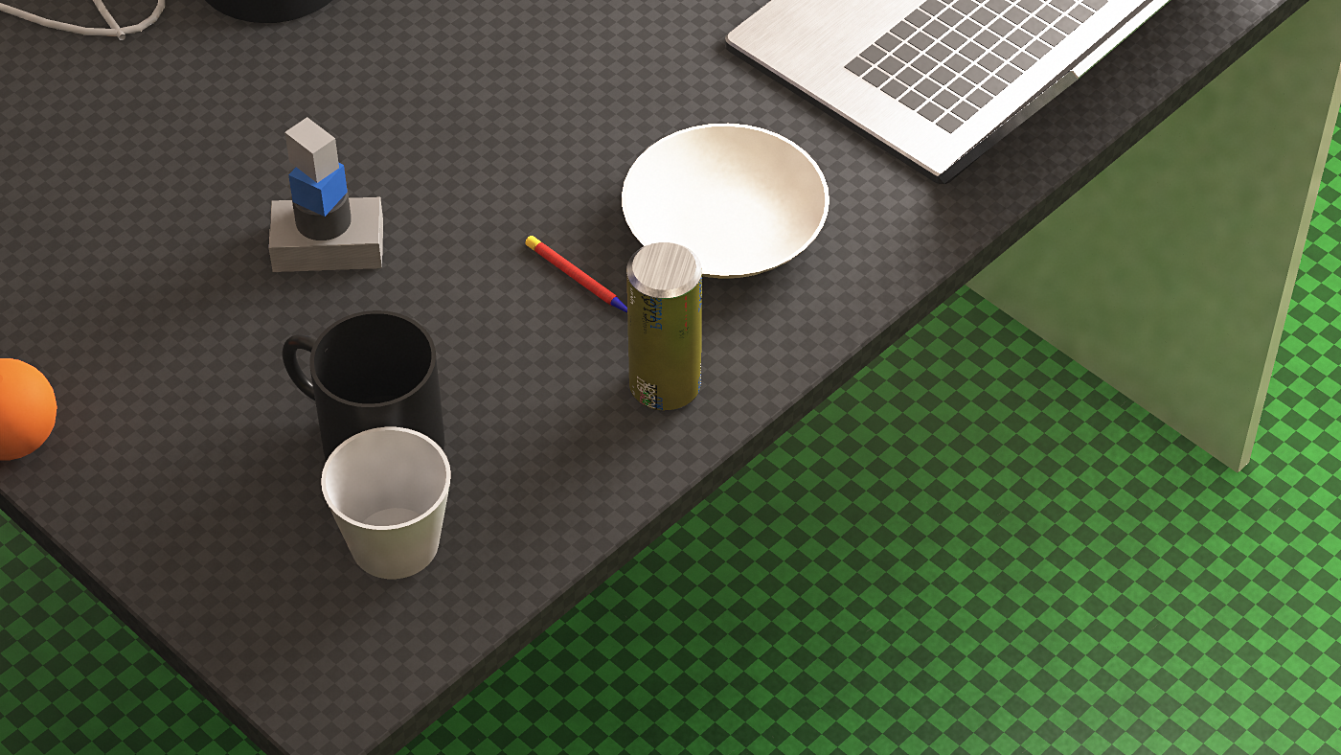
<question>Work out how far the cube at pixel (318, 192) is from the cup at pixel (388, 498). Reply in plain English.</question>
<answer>Around 0.25 m.</answer>
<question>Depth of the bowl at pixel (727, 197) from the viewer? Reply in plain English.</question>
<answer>Estimated at 2.20 m.</answer>
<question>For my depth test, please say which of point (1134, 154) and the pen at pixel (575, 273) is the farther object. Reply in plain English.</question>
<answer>Point (1134, 154) is the more distant one.</answer>
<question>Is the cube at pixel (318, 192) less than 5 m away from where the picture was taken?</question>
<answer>yes</answer>
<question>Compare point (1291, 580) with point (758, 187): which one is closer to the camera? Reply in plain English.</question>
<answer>Looks like point (758, 187).</answer>
